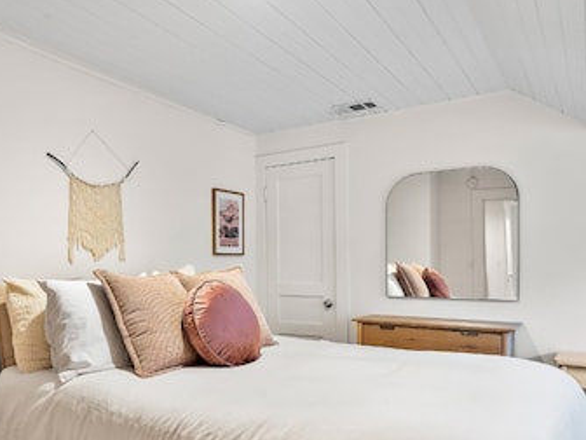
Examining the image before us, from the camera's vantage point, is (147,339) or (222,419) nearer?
(222,419)

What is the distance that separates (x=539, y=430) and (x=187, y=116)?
2.93 metres

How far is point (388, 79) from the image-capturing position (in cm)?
339

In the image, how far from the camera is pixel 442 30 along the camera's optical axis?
9.00ft

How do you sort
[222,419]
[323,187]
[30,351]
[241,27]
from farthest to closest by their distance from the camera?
[323,187] > [241,27] > [30,351] > [222,419]

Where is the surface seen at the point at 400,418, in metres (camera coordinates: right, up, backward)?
(0.29, -0.56, -1.53)

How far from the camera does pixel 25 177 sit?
2.49 m

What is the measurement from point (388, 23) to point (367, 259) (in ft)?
6.24

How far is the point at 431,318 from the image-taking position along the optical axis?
3.84m

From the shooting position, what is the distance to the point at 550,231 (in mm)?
3603

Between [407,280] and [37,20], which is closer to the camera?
[37,20]

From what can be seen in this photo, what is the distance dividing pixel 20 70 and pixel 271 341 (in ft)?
6.27

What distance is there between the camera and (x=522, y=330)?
11.9 ft

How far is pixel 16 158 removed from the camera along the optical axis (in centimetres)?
246

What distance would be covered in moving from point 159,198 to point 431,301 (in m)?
2.02

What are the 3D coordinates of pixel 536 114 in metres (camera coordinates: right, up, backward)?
(1.48, 0.64, -3.68)

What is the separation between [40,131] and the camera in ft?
8.53

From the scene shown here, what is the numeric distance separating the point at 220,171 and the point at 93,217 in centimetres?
137

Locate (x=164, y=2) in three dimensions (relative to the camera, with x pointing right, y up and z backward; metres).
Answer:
(-0.56, 0.93, -2.27)

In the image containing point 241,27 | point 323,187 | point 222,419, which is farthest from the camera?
point 323,187

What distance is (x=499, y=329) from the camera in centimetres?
338

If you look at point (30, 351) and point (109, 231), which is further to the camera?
point (109, 231)

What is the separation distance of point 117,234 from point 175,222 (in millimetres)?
557
